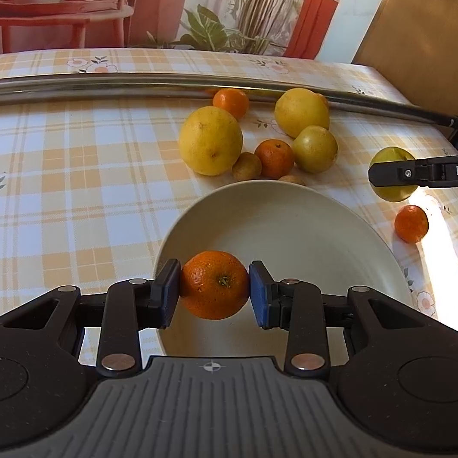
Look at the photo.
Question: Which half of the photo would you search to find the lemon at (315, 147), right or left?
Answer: right

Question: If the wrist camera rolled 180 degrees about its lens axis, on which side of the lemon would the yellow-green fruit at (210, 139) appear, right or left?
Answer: right

